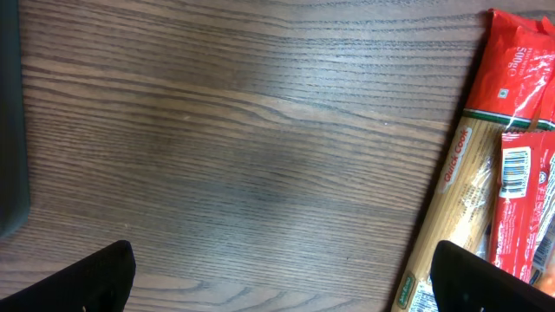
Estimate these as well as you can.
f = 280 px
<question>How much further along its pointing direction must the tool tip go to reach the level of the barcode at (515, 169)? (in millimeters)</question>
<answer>83 millimeters from the fingertips.</answer>
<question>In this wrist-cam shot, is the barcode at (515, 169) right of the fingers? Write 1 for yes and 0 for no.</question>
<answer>1</answer>
